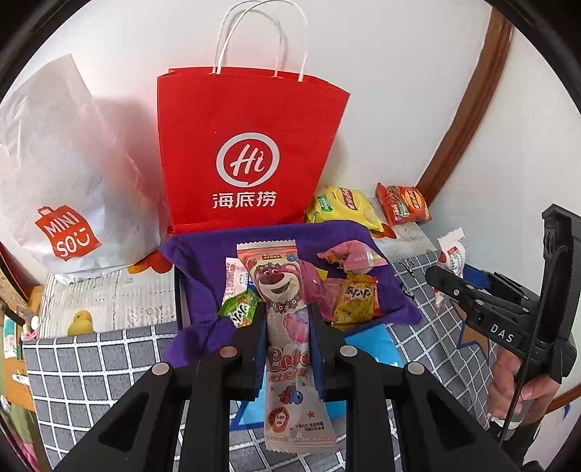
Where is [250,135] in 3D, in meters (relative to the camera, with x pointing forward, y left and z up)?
(0.244, 0.044, 0.143)

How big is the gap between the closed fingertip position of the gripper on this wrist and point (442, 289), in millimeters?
141

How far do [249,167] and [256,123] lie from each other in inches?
2.55

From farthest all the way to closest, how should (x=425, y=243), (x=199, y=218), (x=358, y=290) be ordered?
1. (x=425, y=243)
2. (x=199, y=218)
3. (x=358, y=290)

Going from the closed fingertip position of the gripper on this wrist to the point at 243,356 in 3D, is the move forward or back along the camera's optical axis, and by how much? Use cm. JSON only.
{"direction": "back", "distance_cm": 5.5}

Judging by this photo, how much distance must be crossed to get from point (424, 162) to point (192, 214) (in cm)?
64.0

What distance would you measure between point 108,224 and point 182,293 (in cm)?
14.1

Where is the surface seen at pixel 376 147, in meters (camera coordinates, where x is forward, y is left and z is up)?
(0.453, -0.212, 0.245)

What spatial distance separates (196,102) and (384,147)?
0.439 meters

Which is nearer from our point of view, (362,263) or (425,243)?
(362,263)

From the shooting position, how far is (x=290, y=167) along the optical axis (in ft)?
0.985

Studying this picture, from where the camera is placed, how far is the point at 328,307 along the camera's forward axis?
29.1cm

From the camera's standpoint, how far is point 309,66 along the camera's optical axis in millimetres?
267

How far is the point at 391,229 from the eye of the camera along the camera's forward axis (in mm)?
514

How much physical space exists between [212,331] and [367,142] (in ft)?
1.563

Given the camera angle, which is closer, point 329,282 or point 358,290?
point 358,290

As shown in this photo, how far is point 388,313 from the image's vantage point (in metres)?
0.313

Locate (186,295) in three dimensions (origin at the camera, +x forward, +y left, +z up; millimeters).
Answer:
(286, 140, -61)

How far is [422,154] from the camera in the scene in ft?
1.680

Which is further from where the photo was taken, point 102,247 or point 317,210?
point 317,210

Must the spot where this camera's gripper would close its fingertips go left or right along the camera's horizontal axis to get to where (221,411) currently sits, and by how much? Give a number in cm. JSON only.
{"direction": "left", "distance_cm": 1.7}

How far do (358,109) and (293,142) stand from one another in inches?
8.30

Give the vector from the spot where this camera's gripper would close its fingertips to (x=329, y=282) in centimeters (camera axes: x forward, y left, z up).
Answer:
(20.1, -6.6, -1.1)

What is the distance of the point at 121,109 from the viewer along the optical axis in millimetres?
209

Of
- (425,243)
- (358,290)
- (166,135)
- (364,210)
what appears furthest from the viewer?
(425,243)

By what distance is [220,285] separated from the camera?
12.32 inches

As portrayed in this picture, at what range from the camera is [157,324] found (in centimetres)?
25.2
